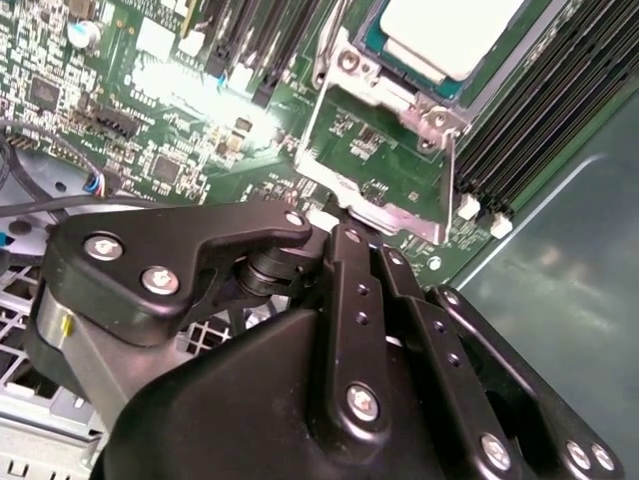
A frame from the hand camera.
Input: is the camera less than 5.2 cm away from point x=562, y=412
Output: no
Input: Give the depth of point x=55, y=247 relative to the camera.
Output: 6.7 cm
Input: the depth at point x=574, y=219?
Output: 17.2 cm
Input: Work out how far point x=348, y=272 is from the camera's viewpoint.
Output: 9.8 cm
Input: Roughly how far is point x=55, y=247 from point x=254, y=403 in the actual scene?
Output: 4.3 cm
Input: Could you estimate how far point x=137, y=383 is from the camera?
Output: 6.4 cm
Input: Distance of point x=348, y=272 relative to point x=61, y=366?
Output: 6.4 cm
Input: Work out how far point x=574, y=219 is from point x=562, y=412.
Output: 11.1 cm
